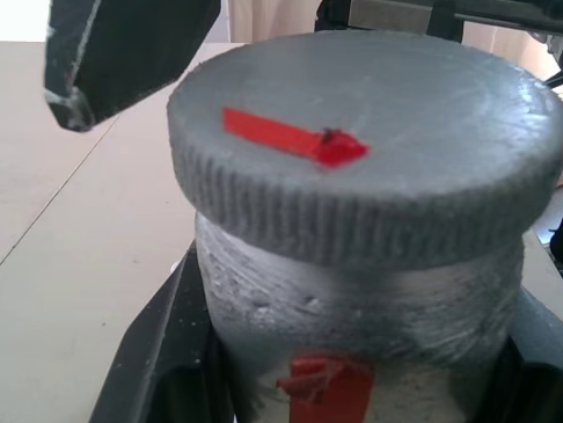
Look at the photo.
Query: What's the camera's distance to the spot at (x=218, y=335)?
1. 0.039m
2. 0.064m
Result: 2. 0.064m
Query: Find the distance between the spot at (x=314, y=297) and the camera.
1. 0.028m
2. 0.053m
Result: 2. 0.053m
Query: Need depth of the spot at (x=55, y=265) from the camera.
1. 0.598m
2. 0.303m
Result: 2. 0.303m
Query: Judging from the image, how far is the spot at (x=218, y=335) from the spot at (x=352, y=28)?
1. 0.083m
2. 0.274m
3. 0.046m
4. 0.151m
Result: 1. 0.083m
Query: Camera-to-spot at (x=112, y=269) range?
1. 0.298m
2. 0.169m
3. 0.096m
Result: 1. 0.298m
